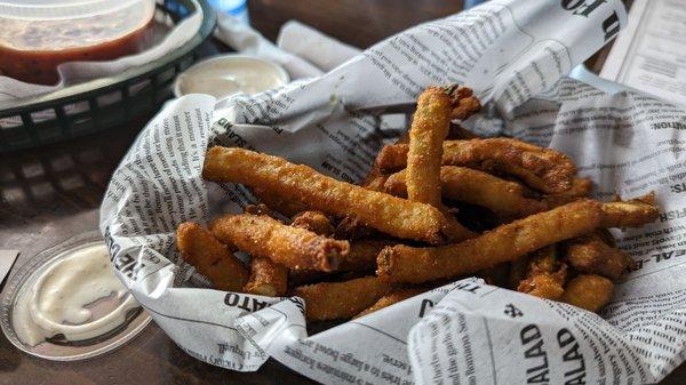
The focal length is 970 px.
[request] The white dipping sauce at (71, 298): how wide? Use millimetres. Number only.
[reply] 46
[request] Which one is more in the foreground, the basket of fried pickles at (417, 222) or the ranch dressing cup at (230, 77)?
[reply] basket of fried pickles
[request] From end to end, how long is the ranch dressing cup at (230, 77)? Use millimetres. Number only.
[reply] 60
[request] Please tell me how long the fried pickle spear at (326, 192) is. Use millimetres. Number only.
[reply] 92
